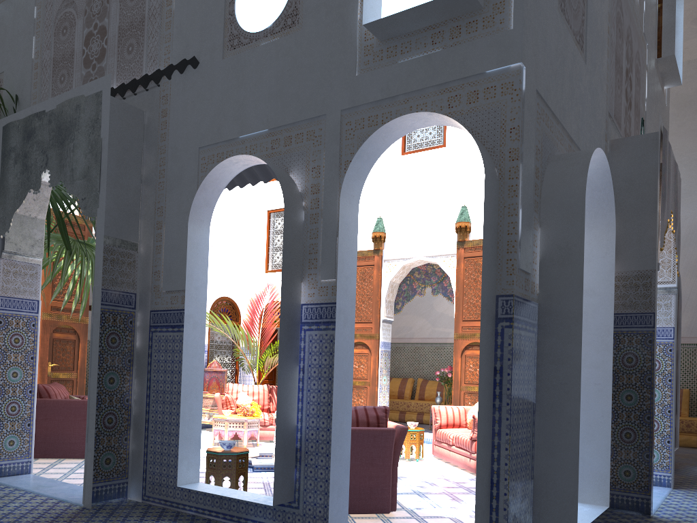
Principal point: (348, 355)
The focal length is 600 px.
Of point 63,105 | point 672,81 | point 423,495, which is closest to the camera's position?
point 63,105

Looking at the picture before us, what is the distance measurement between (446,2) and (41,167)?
2.64 meters

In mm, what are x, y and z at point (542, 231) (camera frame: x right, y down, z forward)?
(817, -525, 2514)

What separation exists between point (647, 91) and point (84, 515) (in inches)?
204

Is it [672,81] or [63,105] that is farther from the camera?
[672,81]

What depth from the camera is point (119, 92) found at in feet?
12.1

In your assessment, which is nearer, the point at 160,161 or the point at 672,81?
the point at 160,161

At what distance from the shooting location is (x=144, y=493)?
3.43 m

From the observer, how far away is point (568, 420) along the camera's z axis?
2.42 m

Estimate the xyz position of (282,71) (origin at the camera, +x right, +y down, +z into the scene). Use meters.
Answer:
(-0.33, -1.41, 2.96)

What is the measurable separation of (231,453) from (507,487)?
2171 millimetres

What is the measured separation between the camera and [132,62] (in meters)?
3.66

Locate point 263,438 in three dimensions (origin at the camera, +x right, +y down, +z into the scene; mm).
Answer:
(-1028, 992, 7175)

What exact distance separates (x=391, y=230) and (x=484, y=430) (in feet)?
19.9

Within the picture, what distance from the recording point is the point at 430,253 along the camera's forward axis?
24.9 feet

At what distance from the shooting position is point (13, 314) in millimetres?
4004

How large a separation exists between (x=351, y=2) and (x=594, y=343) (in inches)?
78.6

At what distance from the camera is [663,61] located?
536 centimetres

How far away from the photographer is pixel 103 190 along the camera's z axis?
3.29 m

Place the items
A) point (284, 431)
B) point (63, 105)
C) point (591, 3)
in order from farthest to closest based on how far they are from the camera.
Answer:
point (63, 105)
point (591, 3)
point (284, 431)

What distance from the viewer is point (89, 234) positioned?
685cm

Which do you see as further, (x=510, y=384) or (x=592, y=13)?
(x=592, y=13)

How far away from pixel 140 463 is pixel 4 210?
76.3 inches
